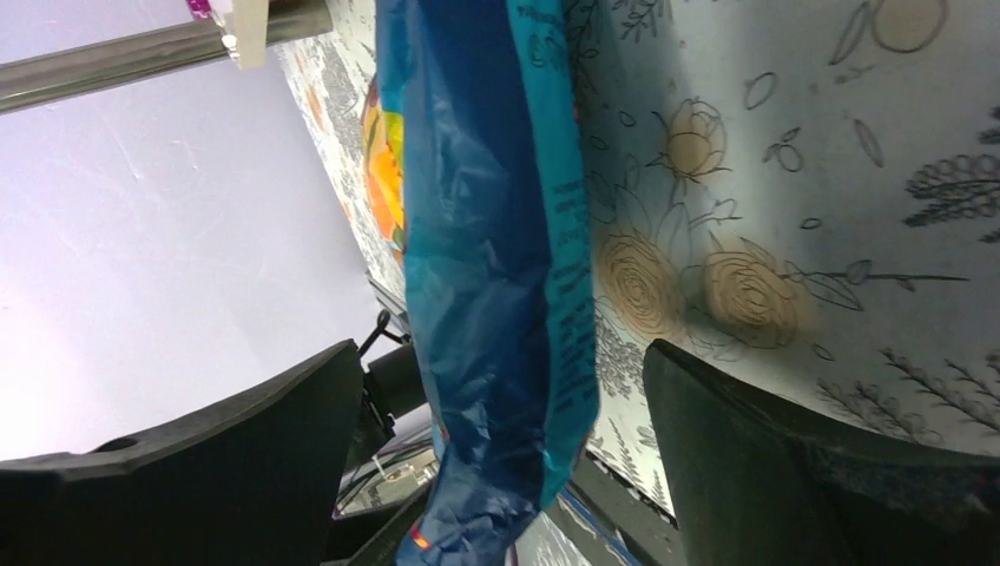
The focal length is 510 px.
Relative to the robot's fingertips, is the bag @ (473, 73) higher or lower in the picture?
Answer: Higher
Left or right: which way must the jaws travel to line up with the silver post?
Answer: Left
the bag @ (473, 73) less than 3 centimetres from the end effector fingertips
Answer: No
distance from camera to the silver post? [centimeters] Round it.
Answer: 28 centimetres
